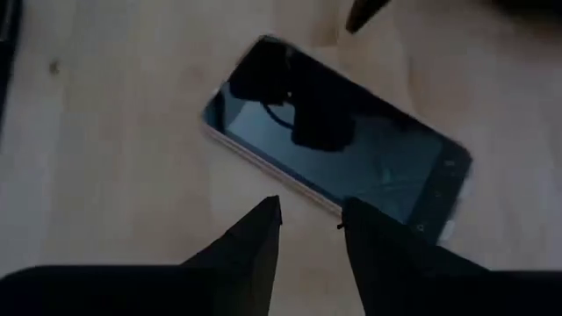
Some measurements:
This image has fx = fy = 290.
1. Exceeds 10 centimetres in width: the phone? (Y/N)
N.
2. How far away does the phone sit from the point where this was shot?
17.7 centimetres.
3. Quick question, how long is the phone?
16.2 centimetres.
